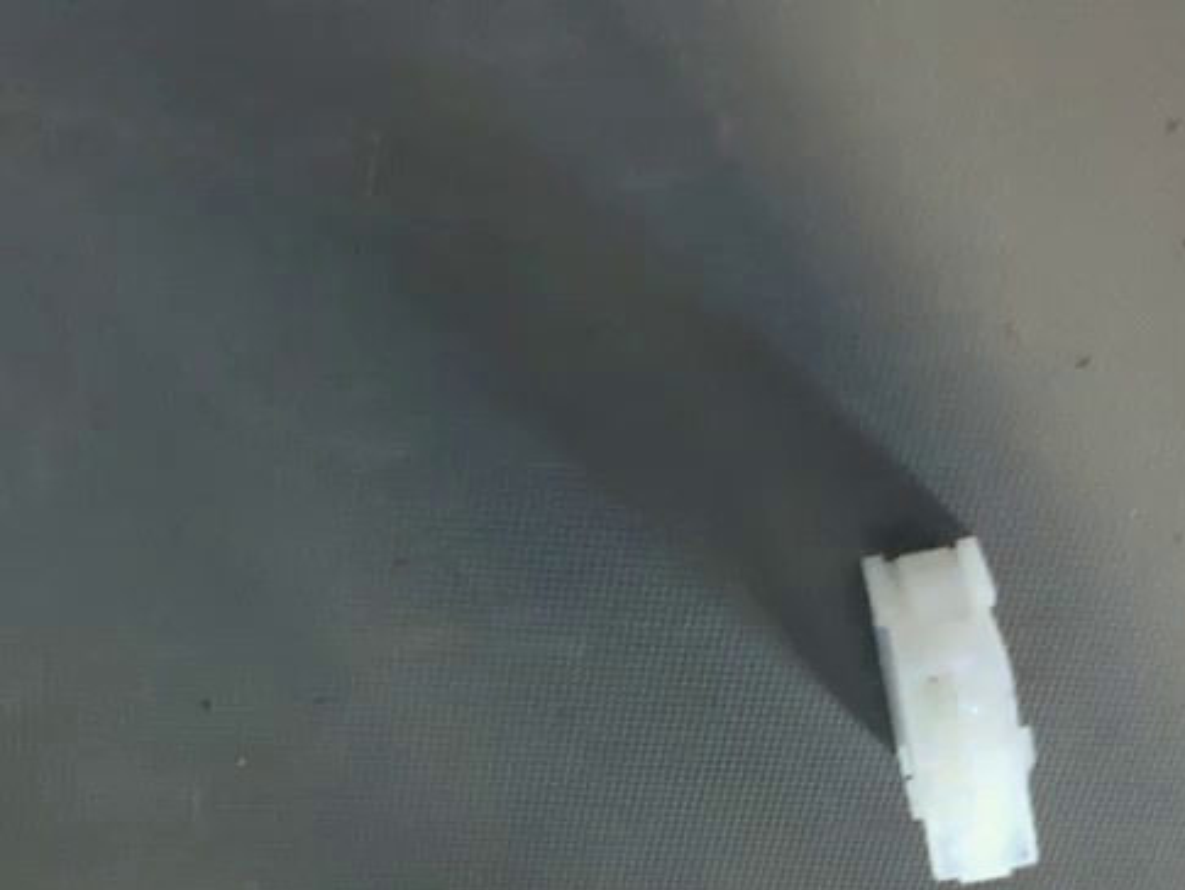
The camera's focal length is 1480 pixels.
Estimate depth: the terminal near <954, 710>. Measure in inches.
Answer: Approximately 5in.
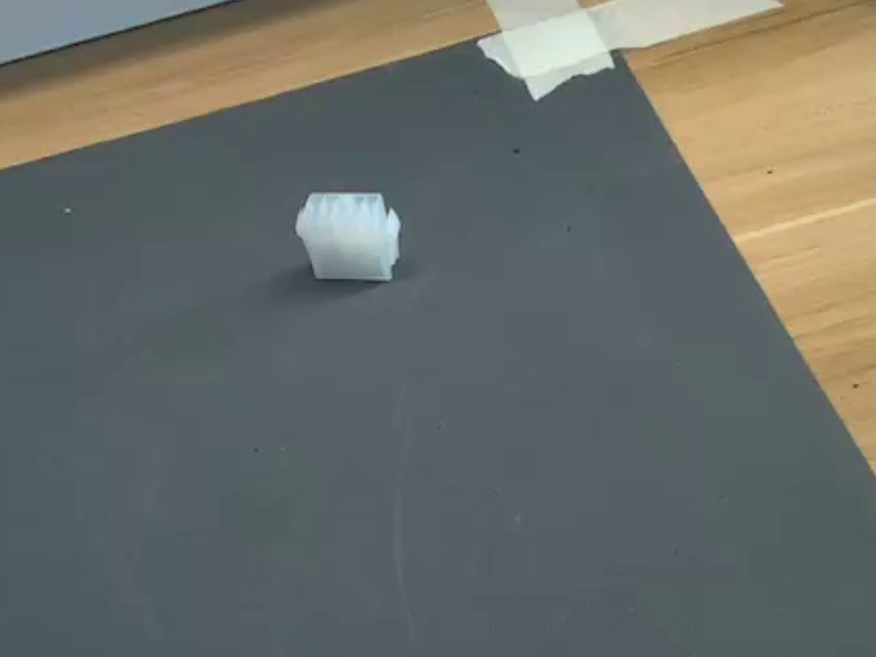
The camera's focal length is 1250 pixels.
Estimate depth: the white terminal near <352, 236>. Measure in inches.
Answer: Approximately 14in.
